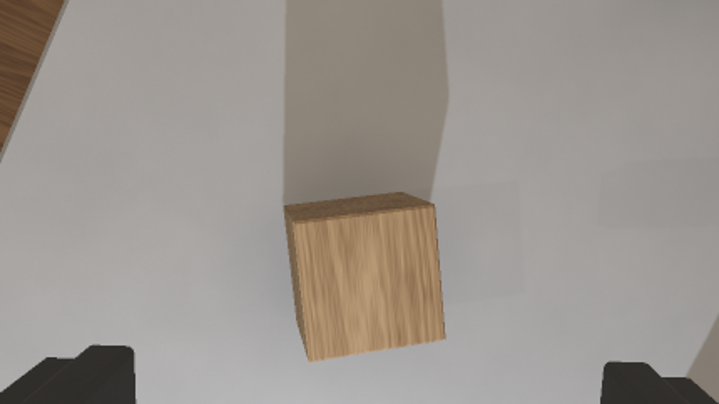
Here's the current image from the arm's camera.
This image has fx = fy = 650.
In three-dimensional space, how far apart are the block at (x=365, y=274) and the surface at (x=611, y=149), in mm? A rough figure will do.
around 140 mm

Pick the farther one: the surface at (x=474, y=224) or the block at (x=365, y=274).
the surface at (x=474, y=224)

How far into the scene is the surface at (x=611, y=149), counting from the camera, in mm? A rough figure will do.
around 294 mm

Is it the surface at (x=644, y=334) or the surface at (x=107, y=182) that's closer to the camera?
the surface at (x=107, y=182)

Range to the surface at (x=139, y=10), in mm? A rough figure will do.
around 252 mm

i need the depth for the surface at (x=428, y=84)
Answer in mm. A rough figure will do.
around 275 mm

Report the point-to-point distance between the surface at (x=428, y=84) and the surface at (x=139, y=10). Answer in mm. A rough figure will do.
around 118 mm

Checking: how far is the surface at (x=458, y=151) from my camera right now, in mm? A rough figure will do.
around 281 mm

